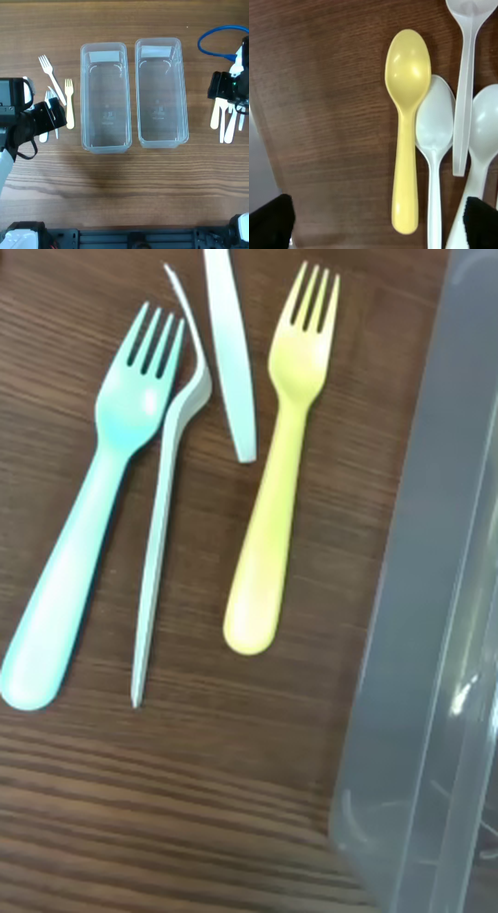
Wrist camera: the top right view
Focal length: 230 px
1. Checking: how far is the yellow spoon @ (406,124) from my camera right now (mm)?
167
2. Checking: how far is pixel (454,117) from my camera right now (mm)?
163
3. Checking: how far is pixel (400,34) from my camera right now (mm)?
153
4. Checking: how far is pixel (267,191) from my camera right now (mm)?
206
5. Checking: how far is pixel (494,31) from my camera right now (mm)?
153
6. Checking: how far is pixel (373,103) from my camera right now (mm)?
177
